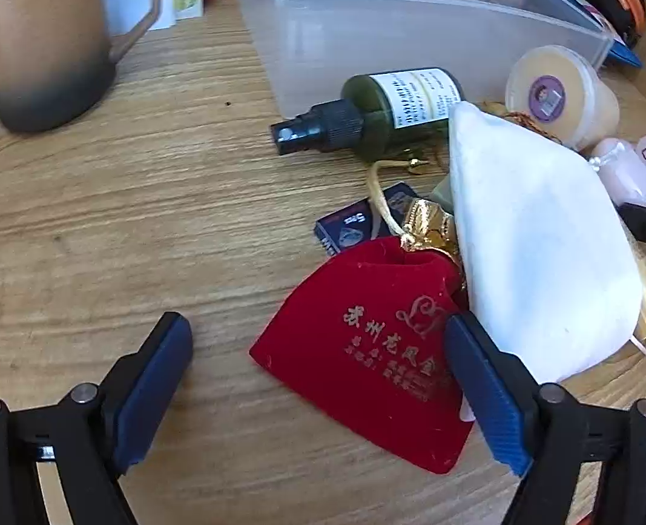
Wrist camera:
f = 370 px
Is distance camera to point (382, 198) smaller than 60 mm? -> no
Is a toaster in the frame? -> no
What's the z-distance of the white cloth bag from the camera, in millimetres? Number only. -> 113
